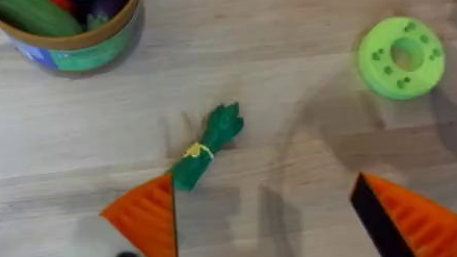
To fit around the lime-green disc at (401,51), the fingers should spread 9 cm.
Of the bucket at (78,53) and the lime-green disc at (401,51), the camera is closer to the bucket.
